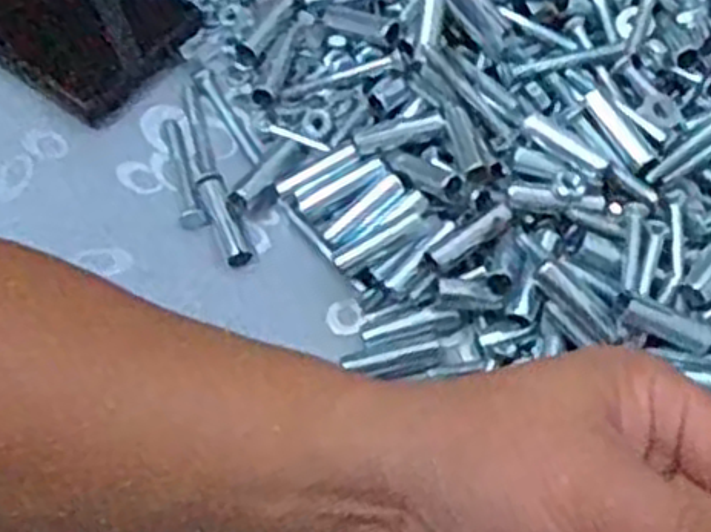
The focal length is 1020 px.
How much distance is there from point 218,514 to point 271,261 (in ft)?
0.413

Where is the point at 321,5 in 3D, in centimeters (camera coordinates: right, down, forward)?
(-1.5, -12.0, 46.7)

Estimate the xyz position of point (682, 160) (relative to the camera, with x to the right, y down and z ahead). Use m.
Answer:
(0.133, -0.043, 0.407)

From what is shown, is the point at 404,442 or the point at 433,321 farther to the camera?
the point at 433,321

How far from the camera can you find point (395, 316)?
409 mm

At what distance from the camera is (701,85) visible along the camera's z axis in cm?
42.2

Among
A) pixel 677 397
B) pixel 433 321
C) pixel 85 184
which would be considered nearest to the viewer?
pixel 677 397

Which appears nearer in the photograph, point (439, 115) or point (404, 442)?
point (404, 442)

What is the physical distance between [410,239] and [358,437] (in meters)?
0.117

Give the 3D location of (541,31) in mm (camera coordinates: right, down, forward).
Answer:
(82, -104, 442)

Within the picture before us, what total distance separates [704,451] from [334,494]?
0.366 ft

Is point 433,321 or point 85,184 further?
point 85,184

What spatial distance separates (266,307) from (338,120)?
0.296 feet

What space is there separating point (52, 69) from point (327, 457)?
0.258m

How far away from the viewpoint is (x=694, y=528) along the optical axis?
0.278m

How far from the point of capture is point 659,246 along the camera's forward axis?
0.394 metres

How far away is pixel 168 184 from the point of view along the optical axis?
1.476ft

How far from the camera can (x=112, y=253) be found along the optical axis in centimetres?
43.6

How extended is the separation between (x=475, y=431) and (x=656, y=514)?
5.6cm

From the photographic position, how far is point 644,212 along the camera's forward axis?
39.5cm

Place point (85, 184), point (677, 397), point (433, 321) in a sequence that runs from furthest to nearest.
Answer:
point (85, 184) → point (433, 321) → point (677, 397)

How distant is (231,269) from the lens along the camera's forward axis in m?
0.429

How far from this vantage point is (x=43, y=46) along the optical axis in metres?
0.484
